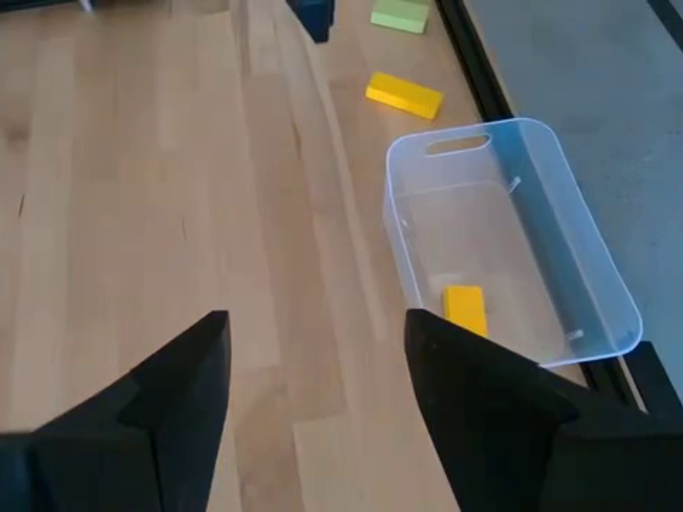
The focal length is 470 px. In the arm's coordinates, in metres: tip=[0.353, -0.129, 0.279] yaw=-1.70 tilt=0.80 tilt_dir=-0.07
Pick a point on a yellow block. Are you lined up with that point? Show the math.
Yellow block: pixel (399, 93)
Where the gripper would land, going straight down: (313, 434)
Gap right in the picture ≈ 0.096 m
Gap up in the picture ≈ 0.325 m
Picture right, in the arm's axes = (cos(yaw), sin(yaw)) = (cos(-1.70), sin(-1.70)) = (-0.129, -0.992)
Picture up, in the arm's axes = (-sin(yaw), cos(yaw)) = (0.992, -0.129)
Move = gap right · picture right + gap up · picture up = 0.096 · (-0.129, -0.992) + 0.325 · (0.992, -0.129) = (0.310, -0.137) m
Goal = tip + move = (0.353, -0.129) + (0.310, -0.137) = (0.663, -0.266) m
Distance to move = √(0.310² + (-0.137)²) = 0.339 m
Lined up (within 0.02 m)? 0.339 ≥ 0.02, so no
